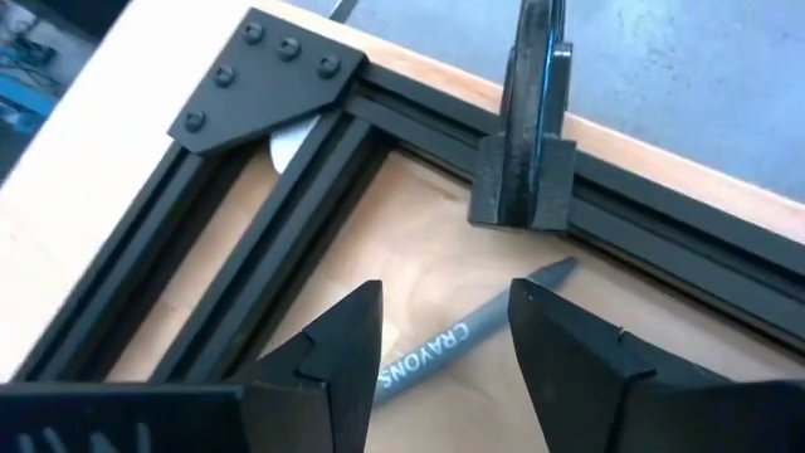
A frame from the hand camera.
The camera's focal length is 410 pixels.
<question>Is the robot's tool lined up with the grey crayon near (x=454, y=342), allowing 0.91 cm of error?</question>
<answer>No.</answer>
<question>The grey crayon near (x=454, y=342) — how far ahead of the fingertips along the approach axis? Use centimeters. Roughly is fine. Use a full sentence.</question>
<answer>Along the tool axis, the grey crayon near (x=454, y=342) sits beyond the tool tip by 1 cm.</answer>
